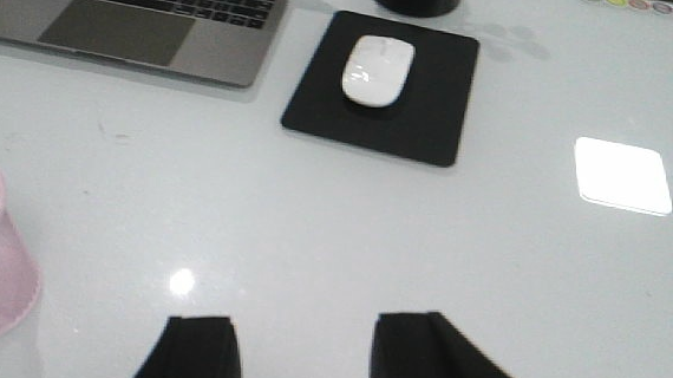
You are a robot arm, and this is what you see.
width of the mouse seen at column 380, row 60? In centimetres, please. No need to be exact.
Close to 6 centimetres.
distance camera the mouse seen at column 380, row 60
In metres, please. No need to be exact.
Close to 0.57 metres.
